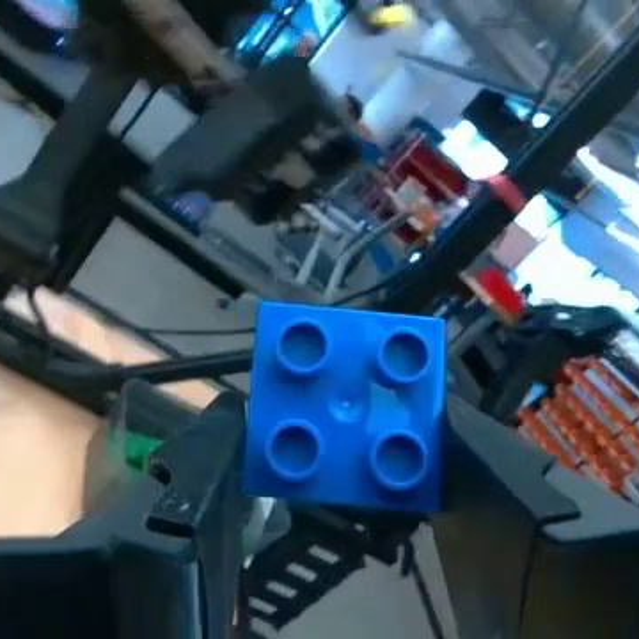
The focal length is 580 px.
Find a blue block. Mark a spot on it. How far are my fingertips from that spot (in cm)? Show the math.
Where the fingertips would meet: pixel (320, 425), depth ~ 11.0 cm
Blue block: pixel (350, 407), depth ~ 9.2 cm
Forward = object depth - fingertip depth = 9.2 - 11.0 = -1.8 cm
Right of the fingertips ~ 0.3 cm
Down from the fingertips ~ -0.6 cm
Straight-line distance = sqrt(forward**2 + right**2 + down**2) = sqrt((-1.8)**2 + 0.3**2 + (-0.6)**2) = 1.9 cm
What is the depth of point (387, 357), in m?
0.095
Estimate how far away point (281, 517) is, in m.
0.638
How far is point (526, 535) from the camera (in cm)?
6.0
